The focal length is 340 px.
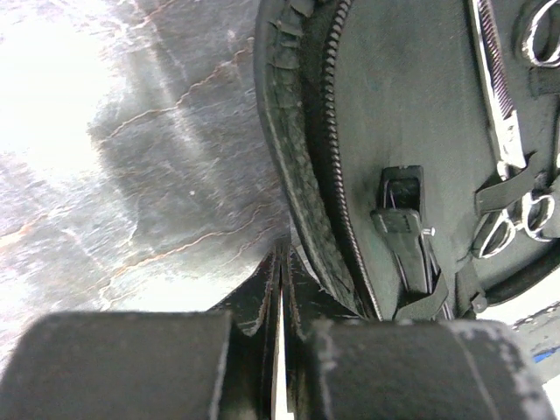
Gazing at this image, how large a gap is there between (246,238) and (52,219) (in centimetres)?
6.9

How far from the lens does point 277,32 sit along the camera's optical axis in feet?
0.336

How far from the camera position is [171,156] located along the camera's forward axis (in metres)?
0.118

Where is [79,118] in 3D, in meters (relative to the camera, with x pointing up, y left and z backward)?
(0.028, 0.063, -0.103)

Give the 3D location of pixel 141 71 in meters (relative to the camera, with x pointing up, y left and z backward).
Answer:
(0.043, 0.044, -0.104)

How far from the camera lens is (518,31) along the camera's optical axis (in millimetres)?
143

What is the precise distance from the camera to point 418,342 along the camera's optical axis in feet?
0.106

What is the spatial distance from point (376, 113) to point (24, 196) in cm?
12.6

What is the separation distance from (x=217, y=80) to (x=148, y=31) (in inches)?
0.95

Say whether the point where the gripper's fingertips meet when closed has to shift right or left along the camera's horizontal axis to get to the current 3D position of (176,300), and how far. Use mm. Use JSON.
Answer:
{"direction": "left", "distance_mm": 44}

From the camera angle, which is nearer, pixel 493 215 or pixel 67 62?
pixel 67 62

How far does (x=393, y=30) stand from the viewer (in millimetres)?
125

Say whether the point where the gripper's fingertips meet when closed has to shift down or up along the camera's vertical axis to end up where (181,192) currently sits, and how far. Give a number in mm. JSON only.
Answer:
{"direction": "up", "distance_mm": 26}

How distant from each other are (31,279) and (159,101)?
77 mm

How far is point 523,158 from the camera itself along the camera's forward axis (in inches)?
6.71

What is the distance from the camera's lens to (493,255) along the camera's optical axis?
0.203 meters

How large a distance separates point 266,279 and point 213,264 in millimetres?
46

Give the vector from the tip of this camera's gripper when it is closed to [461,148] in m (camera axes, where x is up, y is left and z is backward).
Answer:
(0.048, -0.085, -0.011)

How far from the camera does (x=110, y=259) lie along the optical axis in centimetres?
12.6

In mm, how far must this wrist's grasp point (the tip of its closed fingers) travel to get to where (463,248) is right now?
107

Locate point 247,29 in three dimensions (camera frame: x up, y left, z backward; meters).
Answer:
(0.059, 0.012, -0.110)

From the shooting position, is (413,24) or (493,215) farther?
(493,215)

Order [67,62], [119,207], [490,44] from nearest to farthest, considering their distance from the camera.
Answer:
[67,62] < [119,207] < [490,44]

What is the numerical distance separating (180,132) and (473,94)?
0.416 ft

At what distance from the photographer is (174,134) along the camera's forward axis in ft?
0.378

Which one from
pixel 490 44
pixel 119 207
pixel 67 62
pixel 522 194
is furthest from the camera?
pixel 522 194

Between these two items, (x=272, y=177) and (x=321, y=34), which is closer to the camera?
(x=321, y=34)
